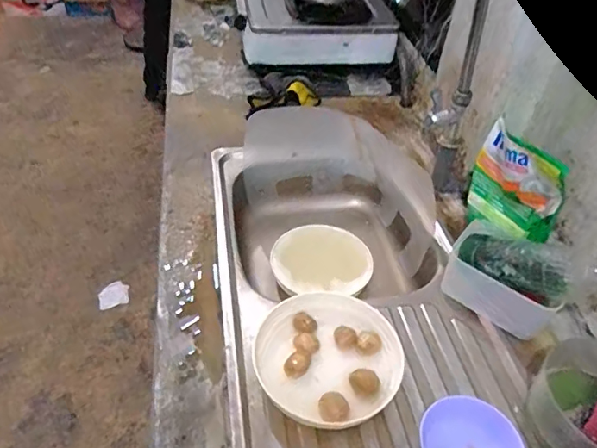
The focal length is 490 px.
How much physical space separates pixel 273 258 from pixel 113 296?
946mm

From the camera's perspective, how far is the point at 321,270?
884mm

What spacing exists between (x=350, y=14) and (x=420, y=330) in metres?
0.826

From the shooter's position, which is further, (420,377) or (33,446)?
(33,446)

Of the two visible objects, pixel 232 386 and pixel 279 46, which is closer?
pixel 232 386

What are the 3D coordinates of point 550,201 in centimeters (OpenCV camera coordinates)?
(35.5, -3.2, 69.2)

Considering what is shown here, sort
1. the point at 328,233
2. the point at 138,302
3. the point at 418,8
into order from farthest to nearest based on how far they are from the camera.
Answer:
the point at 138,302 > the point at 418,8 > the point at 328,233

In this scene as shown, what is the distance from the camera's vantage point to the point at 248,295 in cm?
74.4

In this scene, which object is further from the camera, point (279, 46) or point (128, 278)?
point (128, 278)

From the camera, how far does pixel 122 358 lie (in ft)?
4.897

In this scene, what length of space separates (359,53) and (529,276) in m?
0.750

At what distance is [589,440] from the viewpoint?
22.10 inches

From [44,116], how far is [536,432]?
2403 millimetres

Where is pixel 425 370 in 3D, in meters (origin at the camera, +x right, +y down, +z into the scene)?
(0.174, 0.200, 0.673)

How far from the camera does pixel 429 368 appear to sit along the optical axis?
0.675 metres

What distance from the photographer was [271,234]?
41.05 inches

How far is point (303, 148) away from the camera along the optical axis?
0.940 metres

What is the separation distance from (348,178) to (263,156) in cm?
18.7

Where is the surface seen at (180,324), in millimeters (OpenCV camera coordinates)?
(-167, 142, 697)

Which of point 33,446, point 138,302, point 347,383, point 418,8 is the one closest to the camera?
point 347,383

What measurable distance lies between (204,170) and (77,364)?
0.910m

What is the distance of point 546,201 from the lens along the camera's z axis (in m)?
0.695

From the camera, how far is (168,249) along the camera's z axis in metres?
0.791
